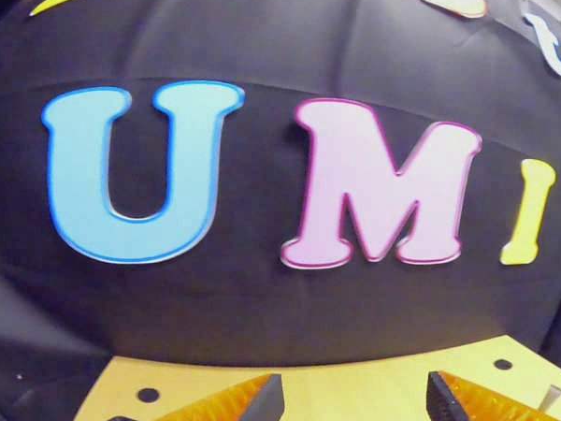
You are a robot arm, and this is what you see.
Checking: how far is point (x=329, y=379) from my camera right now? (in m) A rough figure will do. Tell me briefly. I'd estimate 0.55 metres.
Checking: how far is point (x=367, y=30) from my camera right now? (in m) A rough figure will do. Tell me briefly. I'd estimate 0.44 metres.
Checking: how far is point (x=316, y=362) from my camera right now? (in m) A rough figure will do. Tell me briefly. I'd estimate 0.57 metres.
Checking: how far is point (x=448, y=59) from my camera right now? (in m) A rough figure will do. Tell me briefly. I'd estimate 0.46 metres.
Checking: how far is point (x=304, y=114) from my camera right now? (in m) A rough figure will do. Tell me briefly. I'd estimate 0.45 metres.
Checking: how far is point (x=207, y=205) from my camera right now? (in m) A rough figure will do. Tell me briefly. I'd estimate 0.47 metres.
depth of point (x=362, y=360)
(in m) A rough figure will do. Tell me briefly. Somewhere near 0.58 metres.
